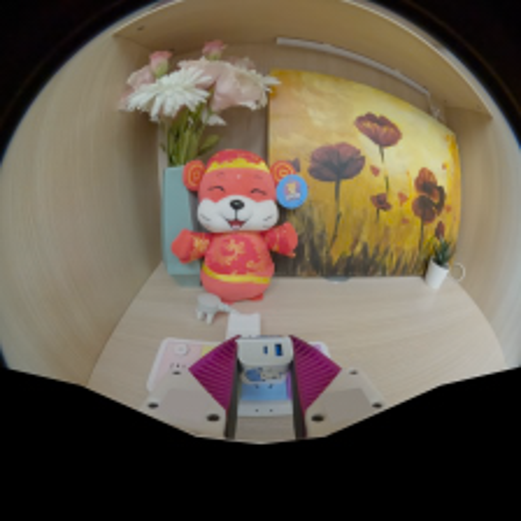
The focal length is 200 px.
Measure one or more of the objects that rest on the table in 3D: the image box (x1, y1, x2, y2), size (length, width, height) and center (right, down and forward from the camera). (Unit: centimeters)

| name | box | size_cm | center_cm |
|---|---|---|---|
| white power adapter | [195, 293, 260, 340] | [9.7, 4.1, 3.8] | [-4.4, 8.3, 25.1] |

